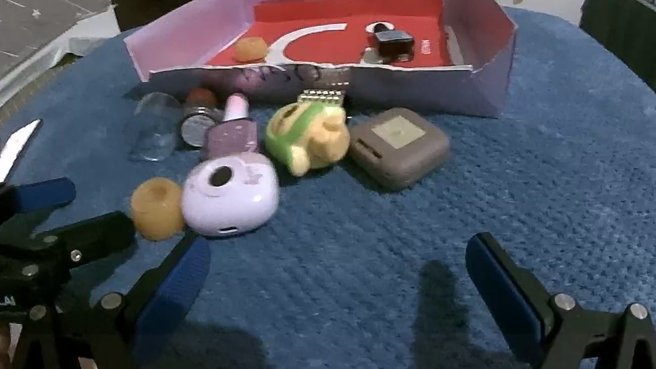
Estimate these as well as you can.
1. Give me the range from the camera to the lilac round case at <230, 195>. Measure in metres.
0.137 m, roughly.
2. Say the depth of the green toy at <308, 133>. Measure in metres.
Approximately 0.158 m.
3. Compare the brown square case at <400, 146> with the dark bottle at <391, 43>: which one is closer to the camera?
The brown square case is nearer.
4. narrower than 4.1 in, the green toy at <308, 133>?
Yes
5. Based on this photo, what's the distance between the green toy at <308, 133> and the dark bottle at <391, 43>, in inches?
5.8 in or so.
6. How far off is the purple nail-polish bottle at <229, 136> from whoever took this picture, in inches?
7.1 in or so.
